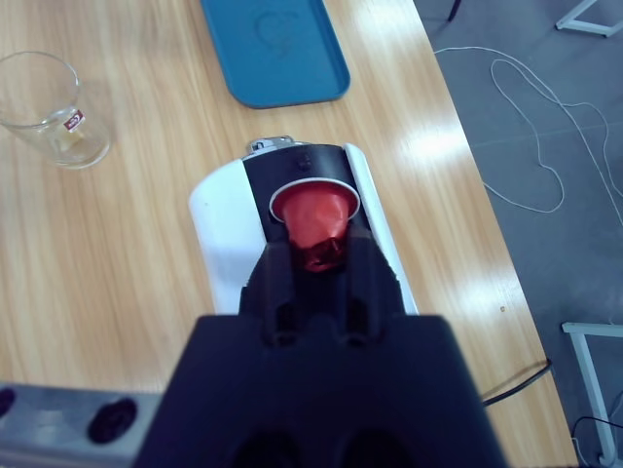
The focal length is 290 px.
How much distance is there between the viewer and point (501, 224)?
148.4cm

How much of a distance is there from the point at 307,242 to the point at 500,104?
2.039 metres

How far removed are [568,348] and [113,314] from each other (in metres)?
1.955

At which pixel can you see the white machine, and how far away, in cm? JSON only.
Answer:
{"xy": [230, 226], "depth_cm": 13.0}

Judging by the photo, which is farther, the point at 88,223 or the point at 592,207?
the point at 592,207

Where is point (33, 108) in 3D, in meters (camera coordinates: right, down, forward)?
(-0.283, -0.137, 0.275)

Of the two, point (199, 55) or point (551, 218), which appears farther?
point (551, 218)

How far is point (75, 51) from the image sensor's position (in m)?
0.312

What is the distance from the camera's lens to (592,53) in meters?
2.103

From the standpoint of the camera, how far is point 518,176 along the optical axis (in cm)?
158.6

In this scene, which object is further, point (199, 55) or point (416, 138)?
point (416, 138)

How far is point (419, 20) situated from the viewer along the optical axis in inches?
18.94

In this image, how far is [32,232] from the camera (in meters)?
0.271

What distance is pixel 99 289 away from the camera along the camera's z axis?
280mm

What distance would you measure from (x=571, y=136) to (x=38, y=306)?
254.8 cm

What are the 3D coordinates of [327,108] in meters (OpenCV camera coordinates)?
(0.011, -0.191, 0.397)

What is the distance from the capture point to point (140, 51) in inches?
13.17

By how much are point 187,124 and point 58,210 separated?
0.158 meters
